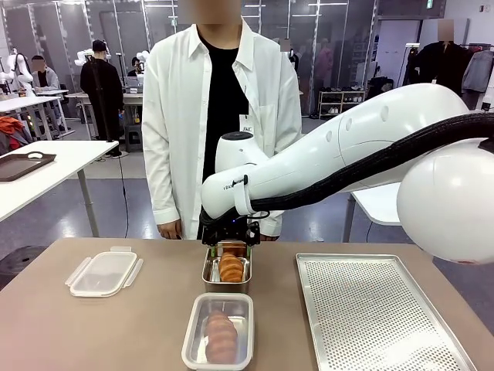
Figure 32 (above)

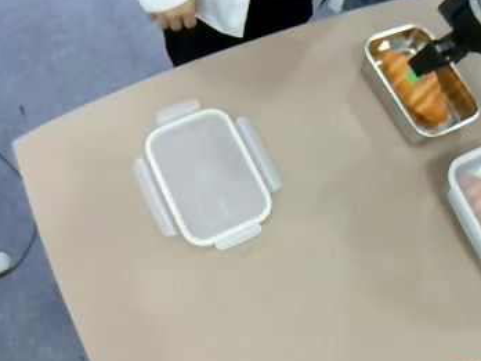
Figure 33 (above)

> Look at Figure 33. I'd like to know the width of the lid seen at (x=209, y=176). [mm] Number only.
137
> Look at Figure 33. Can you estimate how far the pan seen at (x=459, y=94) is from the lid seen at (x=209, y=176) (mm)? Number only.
409
